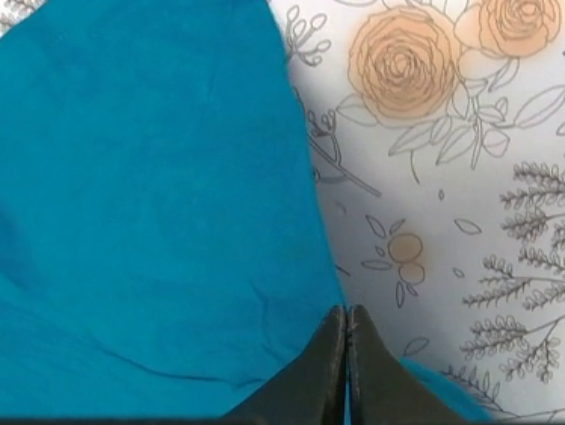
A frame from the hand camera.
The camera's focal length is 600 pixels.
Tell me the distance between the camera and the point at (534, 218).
~7.9 inches

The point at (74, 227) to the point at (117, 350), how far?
~2.2 inches

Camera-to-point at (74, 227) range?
~10.3 inches

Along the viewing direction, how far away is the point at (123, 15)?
~9.2 inches

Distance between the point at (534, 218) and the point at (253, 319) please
~4.6 inches

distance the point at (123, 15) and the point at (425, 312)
~6.3 inches

